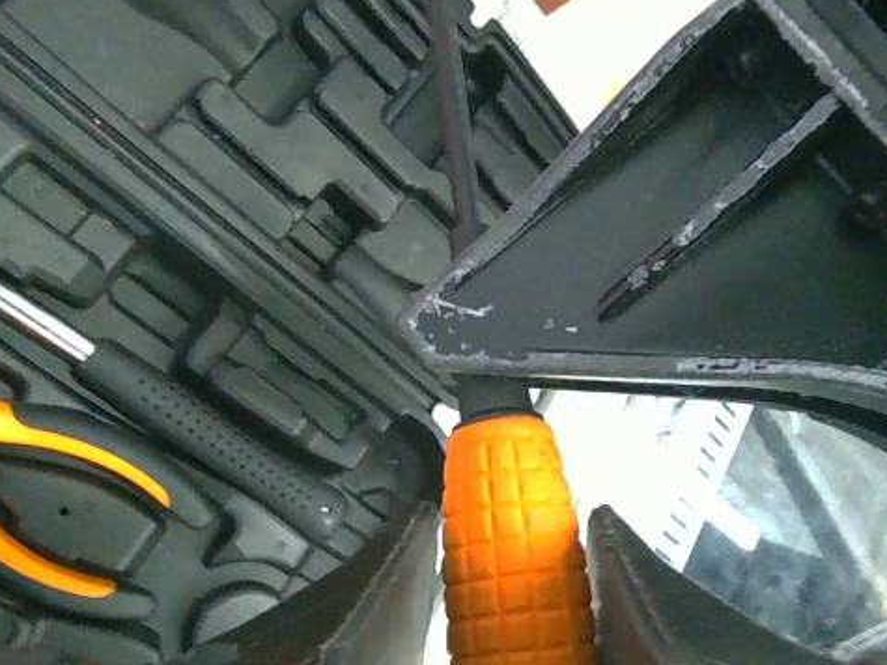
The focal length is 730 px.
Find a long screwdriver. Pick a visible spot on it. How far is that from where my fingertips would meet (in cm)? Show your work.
Where the fingertips would meet: at (507, 512), depth ≈ 14.9 cm
Long screwdriver: at (112, 372), depth ≈ 23.8 cm
Forward = object depth - fingertip depth = 23.8 - 14.9 = 8.9 cm
Right of the fingertips ≈ -13.3 cm
Down from the fingertips ≈ -3.5 cm
Total distance = √(forward² + right² + down²) = √(8.9² + (-13.3)² + (-3.5)²) = 16.4 cm
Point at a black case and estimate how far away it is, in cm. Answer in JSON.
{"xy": [187, 150], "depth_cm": 25.2}
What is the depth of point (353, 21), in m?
0.28
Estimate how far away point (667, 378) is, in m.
0.12
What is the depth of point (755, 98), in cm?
12.0
